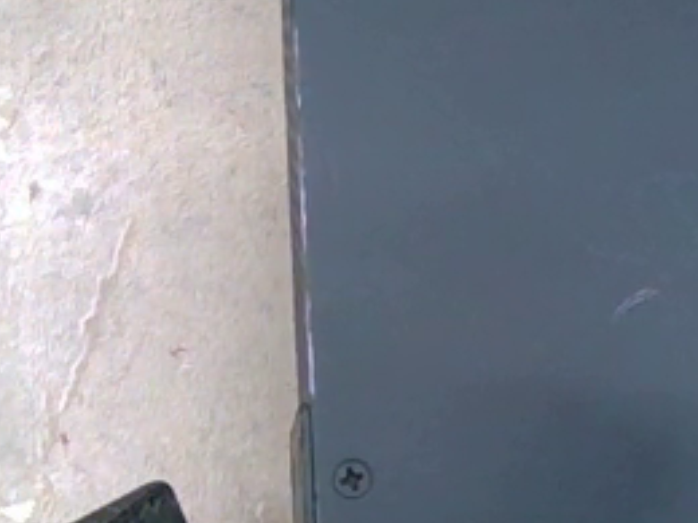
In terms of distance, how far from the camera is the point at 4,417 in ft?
0.69

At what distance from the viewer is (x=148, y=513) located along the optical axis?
134 millimetres

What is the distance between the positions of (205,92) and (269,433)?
6.6 centimetres

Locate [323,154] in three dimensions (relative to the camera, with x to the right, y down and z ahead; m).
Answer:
(-0.003, -0.016, 0.181)

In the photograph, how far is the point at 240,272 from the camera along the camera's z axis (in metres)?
0.22

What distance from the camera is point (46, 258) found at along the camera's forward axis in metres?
0.22

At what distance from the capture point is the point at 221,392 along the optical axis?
21.4 cm

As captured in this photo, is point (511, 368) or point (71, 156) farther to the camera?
point (71, 156)

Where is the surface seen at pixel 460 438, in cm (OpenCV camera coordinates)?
(1.7, 2.6, 17.1)

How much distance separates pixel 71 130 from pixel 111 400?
5.1 cm

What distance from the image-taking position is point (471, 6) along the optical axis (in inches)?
7.51

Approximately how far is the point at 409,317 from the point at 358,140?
29mm

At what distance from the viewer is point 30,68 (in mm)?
228

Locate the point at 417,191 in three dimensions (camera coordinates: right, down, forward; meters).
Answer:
(0.011, -0.011, 0.181)

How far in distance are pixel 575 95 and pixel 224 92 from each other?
0.07m

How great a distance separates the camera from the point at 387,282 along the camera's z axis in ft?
0.58

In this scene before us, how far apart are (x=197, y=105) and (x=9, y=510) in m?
0.08

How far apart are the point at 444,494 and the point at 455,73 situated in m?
0.07

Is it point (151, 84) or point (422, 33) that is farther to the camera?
point (151, 84)

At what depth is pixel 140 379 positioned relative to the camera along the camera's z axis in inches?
8.40
